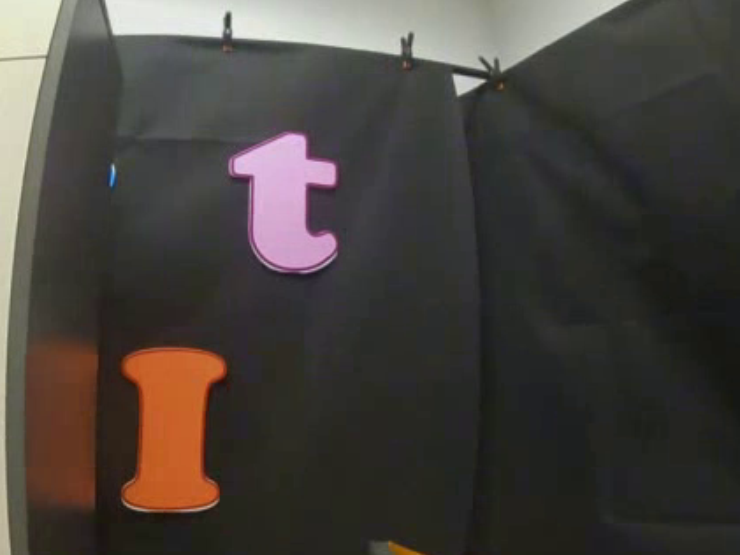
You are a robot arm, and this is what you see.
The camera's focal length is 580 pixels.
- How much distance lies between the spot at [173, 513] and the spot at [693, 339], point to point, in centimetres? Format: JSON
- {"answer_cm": 86.3}
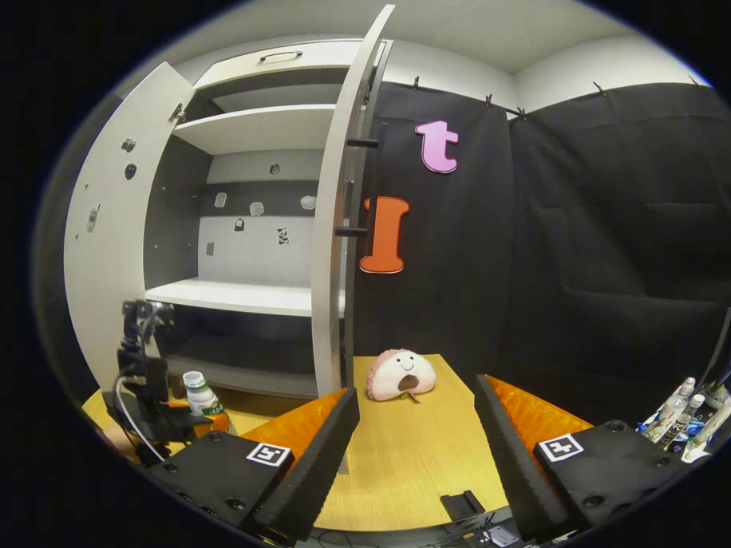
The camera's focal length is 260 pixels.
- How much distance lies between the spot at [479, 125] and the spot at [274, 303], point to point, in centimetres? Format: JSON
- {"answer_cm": 117.3}
